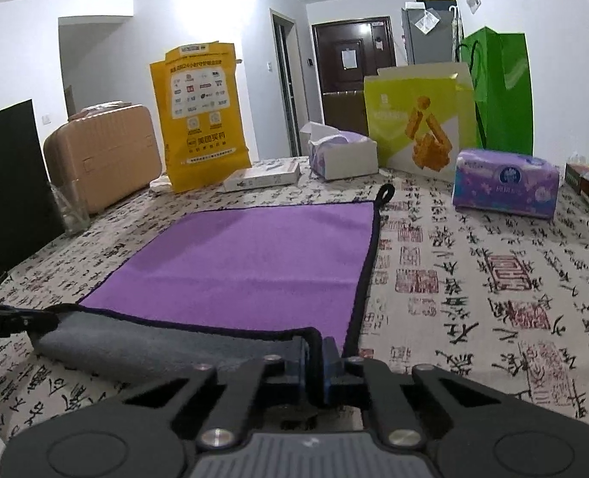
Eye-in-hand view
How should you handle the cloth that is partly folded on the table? Grip it gently by an edge and move it slowly so that it doesn't bunch up.
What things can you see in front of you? I can see a purple and grey cloth, a patterned tablecloth, a yellow bag, tissue packs, a yellow-green package with food pictured on it, a green bag, a pinkish-tan case and a door.
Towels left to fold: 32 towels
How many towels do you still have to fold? I still have 32 towels to fold.
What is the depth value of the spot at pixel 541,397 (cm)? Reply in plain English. 11.3cm or so.
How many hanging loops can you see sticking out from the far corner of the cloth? There is one loop at the far corner of the cloth.
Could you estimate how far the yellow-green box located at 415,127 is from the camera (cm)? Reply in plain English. 46.7cm.
